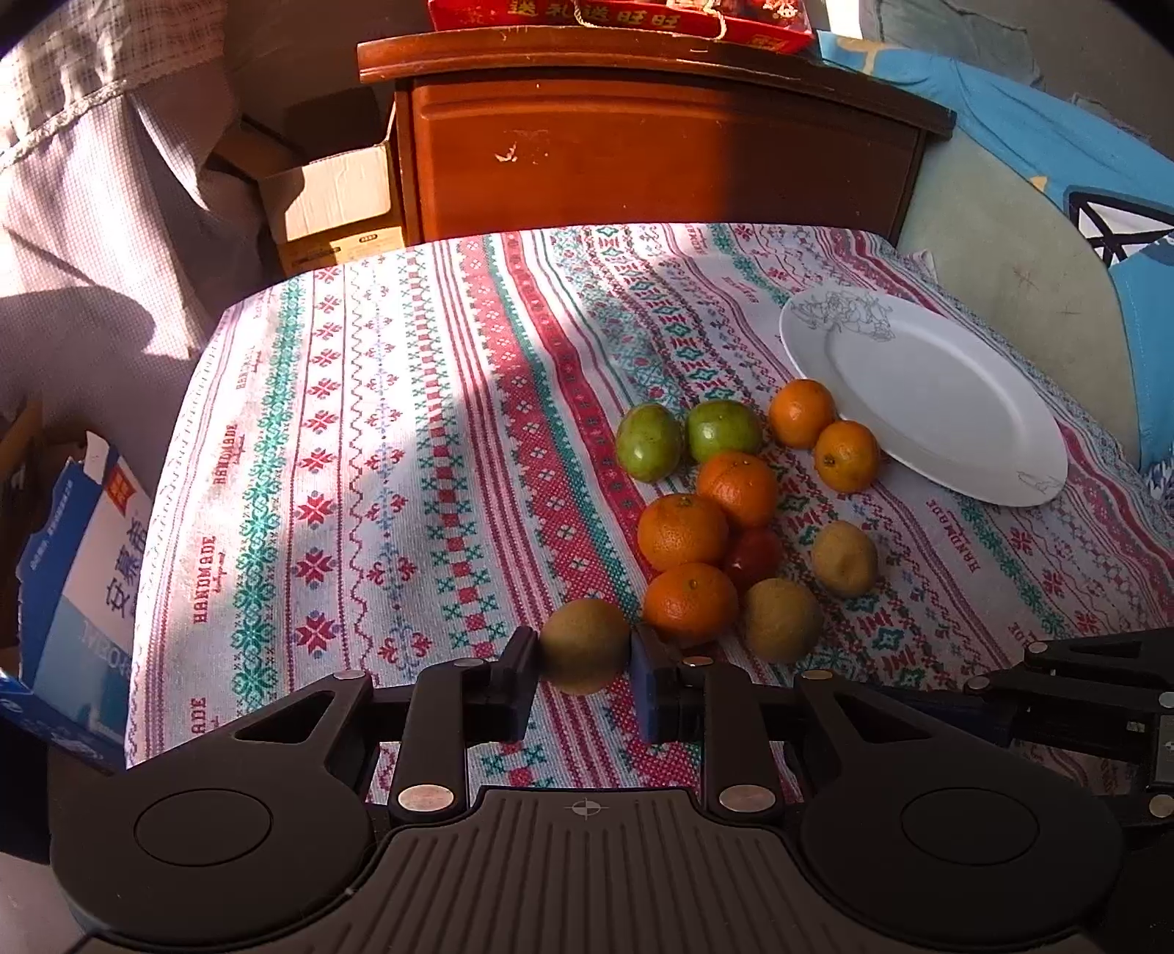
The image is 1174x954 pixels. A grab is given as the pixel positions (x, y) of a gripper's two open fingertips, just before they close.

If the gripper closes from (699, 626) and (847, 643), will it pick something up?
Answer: Yes

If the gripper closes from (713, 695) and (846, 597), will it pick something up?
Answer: No

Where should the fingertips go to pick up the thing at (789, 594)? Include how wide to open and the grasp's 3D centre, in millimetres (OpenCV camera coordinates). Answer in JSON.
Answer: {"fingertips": [[707, 605], [840, 646]], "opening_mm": 50, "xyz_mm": [64, 41, 178]}

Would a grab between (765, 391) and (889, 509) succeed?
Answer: Yes

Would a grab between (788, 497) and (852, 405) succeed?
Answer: No

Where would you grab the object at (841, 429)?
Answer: [[751, 396], [894, 500]]

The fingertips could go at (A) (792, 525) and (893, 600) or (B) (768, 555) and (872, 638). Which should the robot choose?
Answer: A

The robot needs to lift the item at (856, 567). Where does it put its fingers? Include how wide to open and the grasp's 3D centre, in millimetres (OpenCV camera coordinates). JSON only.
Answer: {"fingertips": [[788, 535], [889, 602]], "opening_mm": 48, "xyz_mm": [95, 24, 193]}

